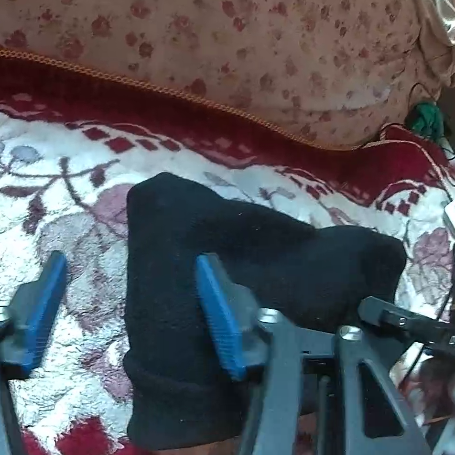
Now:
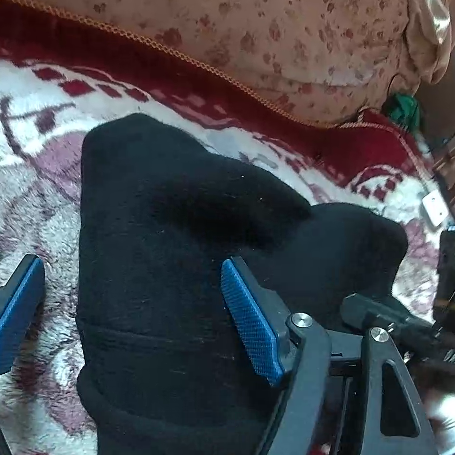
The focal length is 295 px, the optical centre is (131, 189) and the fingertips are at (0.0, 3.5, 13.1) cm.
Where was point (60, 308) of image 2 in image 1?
[114, 312]
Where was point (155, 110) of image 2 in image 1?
[185, 158]
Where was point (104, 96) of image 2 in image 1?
[143, 150]
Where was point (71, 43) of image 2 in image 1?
[112, 102]
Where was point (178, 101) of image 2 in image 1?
[207, 146]
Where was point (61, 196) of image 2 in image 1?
[114, 234]
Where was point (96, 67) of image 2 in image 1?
[135, 123]
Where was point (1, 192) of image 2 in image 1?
[69, 234]
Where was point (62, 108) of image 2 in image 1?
[110, 164]
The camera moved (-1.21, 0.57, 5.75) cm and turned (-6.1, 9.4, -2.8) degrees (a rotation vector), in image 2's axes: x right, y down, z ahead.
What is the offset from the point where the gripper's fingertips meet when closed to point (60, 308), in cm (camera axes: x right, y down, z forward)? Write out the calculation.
Match in image 1: (114, 312)
Lens distortion: large, but it has little effect on this depth
With the camera's turn undone = (114, 312) rotated by (6.1, -9.4, 2.8) degrees = (61, 277)
Shift in y = 277 - 308 = -31 px
Pixels from centre = 277 - 189 = 88 px
Depth = (focal length * move down - pixels from centre * move ahead) / shift = (295 * 0.57 - 88 * 5.75) / (-31) = (168.15 - 506) / (-31) = -337.85 / (-31) = 10.9 cm
Right of the camera ~ -2.8 cm
Down from the camera ~ 4.7 cm
Offset = (right, down, depth) - fingertips = (-2.8, 4.7, 10.9) - (0.0, 3.5, 13.1) = (-2.8, 1.2, -2.2) cm
Would closing now pinch that exact spot? maybe
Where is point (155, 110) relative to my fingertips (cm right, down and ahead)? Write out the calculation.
Match in image 1: (185, 158)
Lens distortion: too large to triangulate
Depth by eye ~ 26.5 cm
Right of the camera ~ 2.2 cm
Down from the camera ~ -7.4 cm
Offset = (right, down, depth) - fingertips = (2.2, -7.4, 26.5) - (0.0, 3.5, 13.1) = (2.2, -10.9, 13.4) cm
Would closing now pinch that exact spot? no
